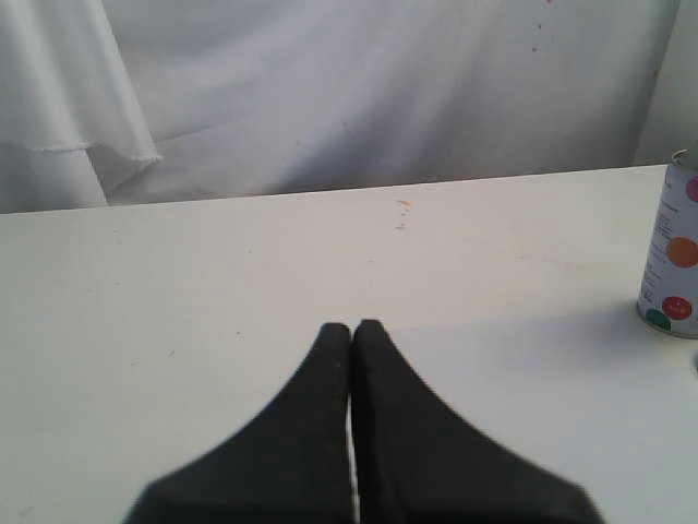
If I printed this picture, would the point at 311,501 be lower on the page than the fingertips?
yes
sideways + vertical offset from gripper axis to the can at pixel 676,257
right 24 cm / down 8 cm
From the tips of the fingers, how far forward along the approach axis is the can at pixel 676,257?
27 cm
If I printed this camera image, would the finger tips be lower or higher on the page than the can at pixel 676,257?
lower
